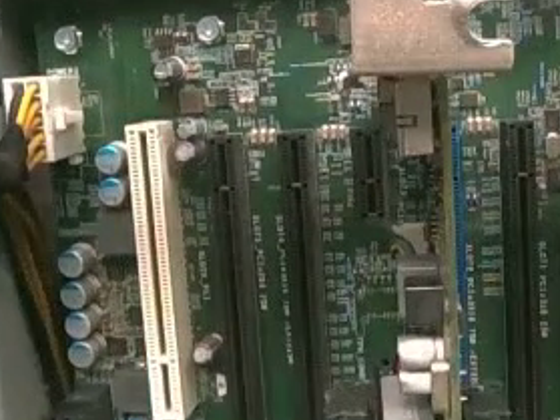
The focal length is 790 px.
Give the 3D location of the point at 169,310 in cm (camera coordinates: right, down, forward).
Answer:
(-3.0, 2.8, 22.9)

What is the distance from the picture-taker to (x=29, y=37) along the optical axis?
0.238m

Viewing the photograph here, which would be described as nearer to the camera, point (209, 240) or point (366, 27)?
point (366, 27)

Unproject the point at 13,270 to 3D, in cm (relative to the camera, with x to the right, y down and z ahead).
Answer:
(-7.5, 1.7, 23.4)

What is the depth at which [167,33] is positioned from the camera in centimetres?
22.7

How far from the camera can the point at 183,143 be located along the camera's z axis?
222 mm

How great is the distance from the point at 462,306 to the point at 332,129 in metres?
0.063

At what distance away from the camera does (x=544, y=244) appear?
0.217 m

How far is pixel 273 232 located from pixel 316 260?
0.015 metres

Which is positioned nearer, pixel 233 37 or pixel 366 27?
pixel 366 27

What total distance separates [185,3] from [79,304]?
9.2 cm

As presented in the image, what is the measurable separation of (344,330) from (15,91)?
4.39 inches

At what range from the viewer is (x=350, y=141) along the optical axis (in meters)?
0.223

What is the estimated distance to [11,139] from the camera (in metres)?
0.195

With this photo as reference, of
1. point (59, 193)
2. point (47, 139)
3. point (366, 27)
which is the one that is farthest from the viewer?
point (59, 193)

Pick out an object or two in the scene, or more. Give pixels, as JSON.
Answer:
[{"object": "gpu", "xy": [410, 284]}]

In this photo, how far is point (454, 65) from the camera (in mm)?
125

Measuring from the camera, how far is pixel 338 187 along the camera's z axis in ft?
0.741
